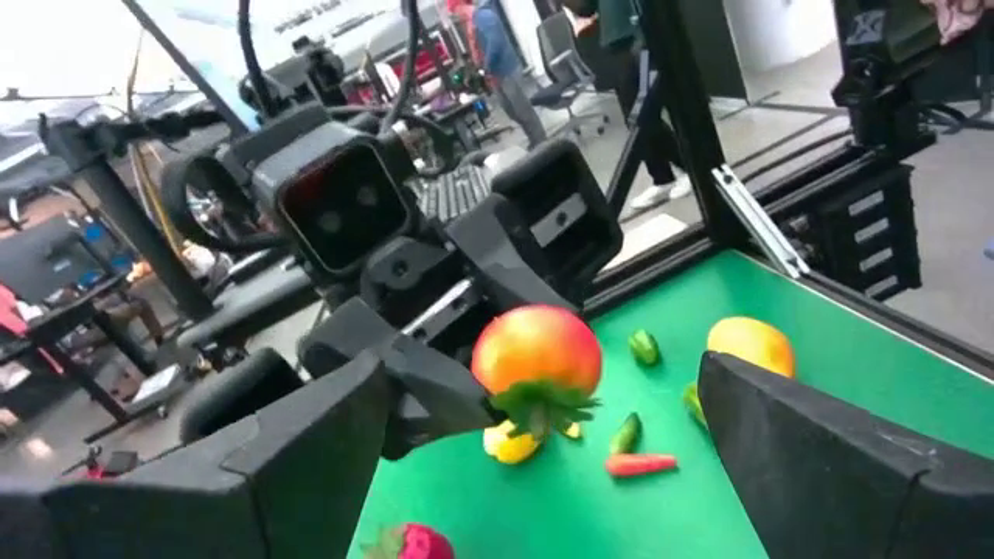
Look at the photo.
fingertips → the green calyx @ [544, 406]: 0.02 meters
